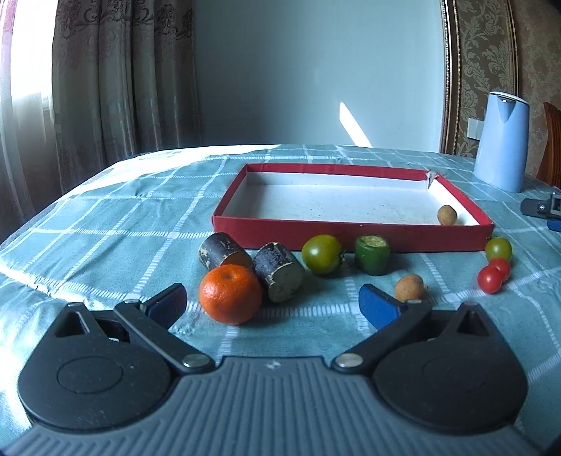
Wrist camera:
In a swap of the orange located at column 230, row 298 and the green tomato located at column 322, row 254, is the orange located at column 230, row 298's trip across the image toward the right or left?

right

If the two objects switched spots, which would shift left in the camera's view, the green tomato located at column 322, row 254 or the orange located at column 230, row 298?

the green tomato

